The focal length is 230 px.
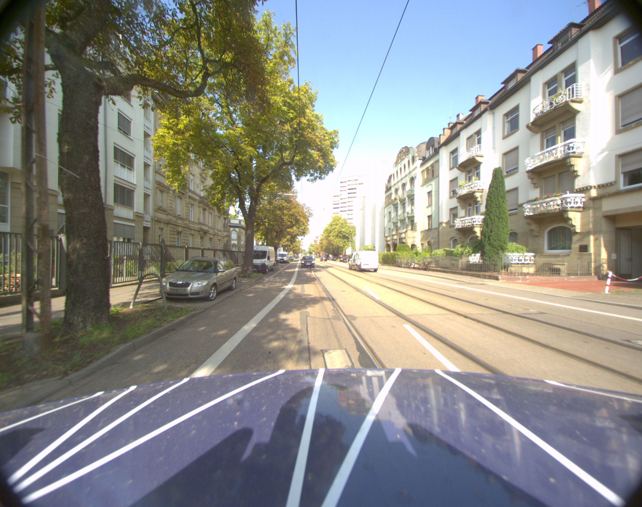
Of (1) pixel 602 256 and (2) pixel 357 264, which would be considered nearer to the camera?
(1) pixel 602 256

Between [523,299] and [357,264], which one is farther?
[357,264]

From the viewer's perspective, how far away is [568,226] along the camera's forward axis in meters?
15.0

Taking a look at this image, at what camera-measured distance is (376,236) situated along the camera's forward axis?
5590 centimetres

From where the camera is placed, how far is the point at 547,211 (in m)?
16.3

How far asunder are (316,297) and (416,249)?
24500 mm

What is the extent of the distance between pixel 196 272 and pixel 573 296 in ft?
49.8

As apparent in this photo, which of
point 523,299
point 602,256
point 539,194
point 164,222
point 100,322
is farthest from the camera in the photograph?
point 164,222

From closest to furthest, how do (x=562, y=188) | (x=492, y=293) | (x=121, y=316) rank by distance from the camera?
(x=121, y=316) < (x=492, y=293) < (x=562, y=188)

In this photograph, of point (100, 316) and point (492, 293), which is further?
point (492, 293)

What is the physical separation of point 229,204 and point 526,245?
23.8 metres

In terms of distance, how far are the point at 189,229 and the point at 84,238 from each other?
88.9 ft

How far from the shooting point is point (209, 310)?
7.29 meters

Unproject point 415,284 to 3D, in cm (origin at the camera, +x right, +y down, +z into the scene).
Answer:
(546, 164, 1312)

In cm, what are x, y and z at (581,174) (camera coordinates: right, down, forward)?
(1656, -524, 1443)

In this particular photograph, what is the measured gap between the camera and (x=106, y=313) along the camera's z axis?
4326 mm

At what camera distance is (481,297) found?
9.27 meters

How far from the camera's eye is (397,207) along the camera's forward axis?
4273 cm

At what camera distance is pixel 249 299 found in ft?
28.8

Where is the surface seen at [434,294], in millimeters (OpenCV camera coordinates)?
(4801, 1640, 9674)

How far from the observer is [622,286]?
11.4m

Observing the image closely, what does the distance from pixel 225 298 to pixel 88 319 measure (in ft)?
17.3

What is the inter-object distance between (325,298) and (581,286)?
13684 mm
